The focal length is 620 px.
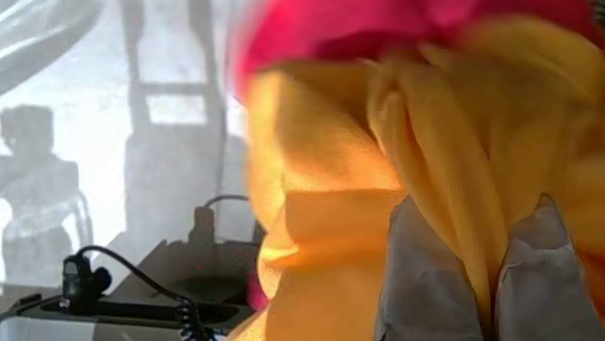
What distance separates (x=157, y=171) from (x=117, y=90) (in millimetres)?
119

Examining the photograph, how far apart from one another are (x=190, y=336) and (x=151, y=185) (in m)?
0.348

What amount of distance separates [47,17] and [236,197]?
347 millimetres

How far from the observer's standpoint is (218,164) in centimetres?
86.8

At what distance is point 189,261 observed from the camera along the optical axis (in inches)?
35.33

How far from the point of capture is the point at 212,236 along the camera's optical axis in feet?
2.894

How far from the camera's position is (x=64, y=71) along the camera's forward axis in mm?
923

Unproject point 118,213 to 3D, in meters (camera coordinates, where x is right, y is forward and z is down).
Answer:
(-0.247, 0.923, 0.060)

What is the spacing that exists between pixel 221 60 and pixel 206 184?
165 mm

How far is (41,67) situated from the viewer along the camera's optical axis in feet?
3.059

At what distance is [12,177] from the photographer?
38.15 inches

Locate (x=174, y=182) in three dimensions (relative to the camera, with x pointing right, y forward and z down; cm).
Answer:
(-16.7, 89.0, 1.7)

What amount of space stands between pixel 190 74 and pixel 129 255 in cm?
26.7

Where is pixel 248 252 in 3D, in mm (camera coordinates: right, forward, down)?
(-69, 869, 111)

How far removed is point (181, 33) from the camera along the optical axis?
863 millimetres

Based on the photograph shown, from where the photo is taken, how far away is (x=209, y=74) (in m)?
0.857

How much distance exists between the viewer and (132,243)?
3.024 ft
